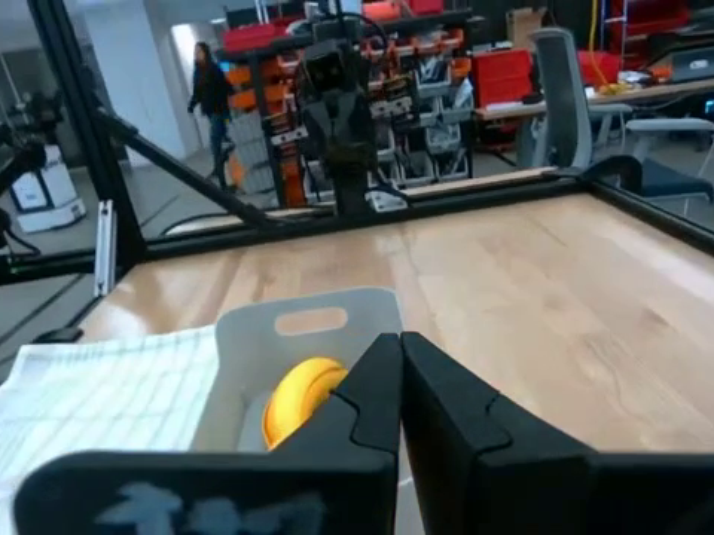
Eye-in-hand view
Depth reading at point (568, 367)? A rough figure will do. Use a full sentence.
The camera is separated from point (568, 367) by 37cm.
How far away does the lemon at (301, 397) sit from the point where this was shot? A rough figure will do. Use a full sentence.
The lemon at (301, 397) has a depth from the camera of 34cm.
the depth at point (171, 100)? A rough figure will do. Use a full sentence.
The scene depth at point (171, 100) is 477cm.
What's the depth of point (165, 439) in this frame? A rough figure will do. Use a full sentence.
Relative to the camera, point (165, 439) sits at a depth of 34cm.
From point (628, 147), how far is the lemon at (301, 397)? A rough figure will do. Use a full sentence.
The lemon at (301, 397) lies at a distance from point (628, 147) of about 194cm.
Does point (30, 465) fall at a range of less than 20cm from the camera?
no
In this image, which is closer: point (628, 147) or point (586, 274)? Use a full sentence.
The nearer to the camera, of point (628, 147) and point (586, 274), is point (586, 274).
